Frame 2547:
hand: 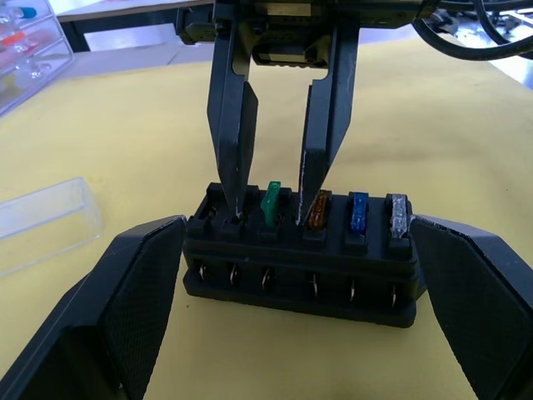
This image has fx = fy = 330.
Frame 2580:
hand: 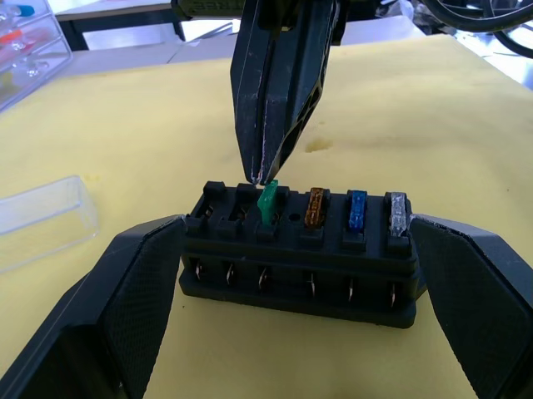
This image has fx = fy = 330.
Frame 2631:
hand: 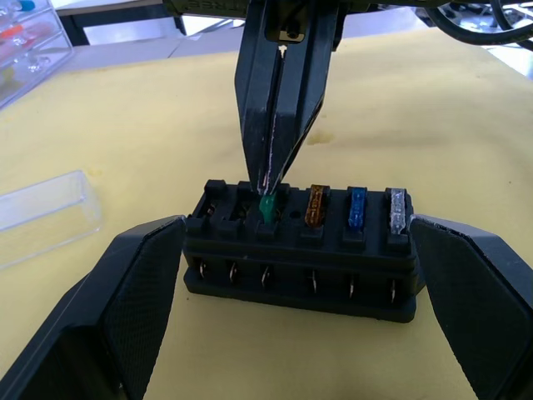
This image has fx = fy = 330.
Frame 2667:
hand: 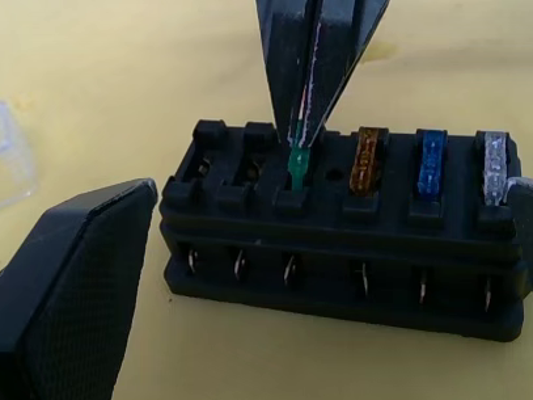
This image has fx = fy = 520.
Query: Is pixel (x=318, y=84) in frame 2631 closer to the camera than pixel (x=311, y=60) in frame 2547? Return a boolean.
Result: true
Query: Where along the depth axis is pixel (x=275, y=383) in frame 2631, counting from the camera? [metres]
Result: 0.111m
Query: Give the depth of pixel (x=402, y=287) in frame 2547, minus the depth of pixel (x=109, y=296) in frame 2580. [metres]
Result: 0.058m
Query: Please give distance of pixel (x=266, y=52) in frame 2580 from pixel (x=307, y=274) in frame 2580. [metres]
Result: 0.080m
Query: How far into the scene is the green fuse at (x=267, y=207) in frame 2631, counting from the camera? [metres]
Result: 0.130m
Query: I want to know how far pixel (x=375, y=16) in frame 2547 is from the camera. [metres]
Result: 0.113m
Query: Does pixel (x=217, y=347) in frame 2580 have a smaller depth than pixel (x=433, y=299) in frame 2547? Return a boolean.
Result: false
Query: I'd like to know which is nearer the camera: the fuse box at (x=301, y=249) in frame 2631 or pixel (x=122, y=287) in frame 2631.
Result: pixel (x=122, y=287) in frame 2631
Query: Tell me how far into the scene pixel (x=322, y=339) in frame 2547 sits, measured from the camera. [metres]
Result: 0.124m
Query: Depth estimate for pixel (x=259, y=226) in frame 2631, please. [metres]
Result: 0.128m
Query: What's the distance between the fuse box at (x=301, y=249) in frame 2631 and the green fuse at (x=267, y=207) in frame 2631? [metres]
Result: 0.022m
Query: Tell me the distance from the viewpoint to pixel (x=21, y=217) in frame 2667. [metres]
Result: 0.182m
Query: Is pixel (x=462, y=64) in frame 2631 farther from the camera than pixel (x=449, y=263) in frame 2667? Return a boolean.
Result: true
